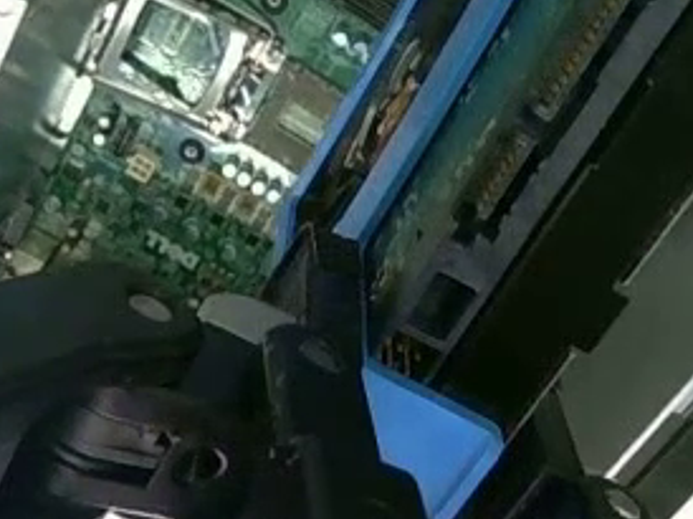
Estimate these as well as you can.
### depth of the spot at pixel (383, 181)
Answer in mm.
153

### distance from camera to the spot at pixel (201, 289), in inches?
18.8

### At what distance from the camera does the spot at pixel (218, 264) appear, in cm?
47.6

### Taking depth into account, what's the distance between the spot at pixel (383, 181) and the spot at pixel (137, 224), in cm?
33.2

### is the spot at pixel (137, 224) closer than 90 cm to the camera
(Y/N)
Y

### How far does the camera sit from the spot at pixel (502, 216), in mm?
125

